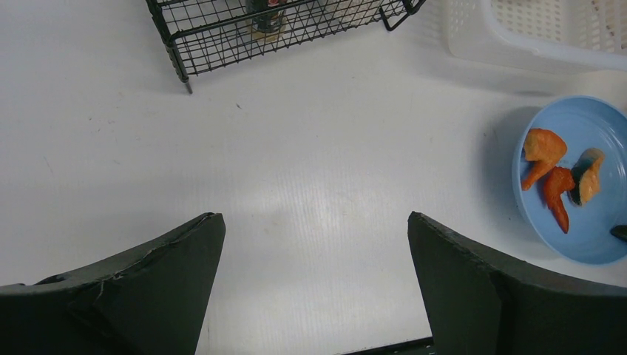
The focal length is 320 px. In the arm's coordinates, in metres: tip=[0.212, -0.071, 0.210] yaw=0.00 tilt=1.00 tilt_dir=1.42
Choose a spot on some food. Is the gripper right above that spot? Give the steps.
Food: at (545, 147)
Going straight down, the gripper lands at: (273, 216)
Gap right in the picture ≈ 0.312 m
Gap up in the picture ≈ 0.083 m
Picture right, in the arm's axes = (cos(yaw), sin(yaw)) = (cos(0.00), sin(0.00)) = (1.000, 0.000)
Picture up, in the arm's axes = (-sin(yaw), cos(yaw)) = (0.000, 1.000)
Move = gap right × picture right + gap up × picture up = 0.312 × (1.000, 0.000) + 0.083 × (0.000, 1.000) = (0.312, 0.083) m
New position = tip + move = (0.212, -0.071) + (0.312, 0.083) = (0.524, 0.012) m
Length of the move = √(0.312² + 0.083²) = 0.323 m
Lined up (within 0.02 m)? 0.323 ≥ 0.02, so no
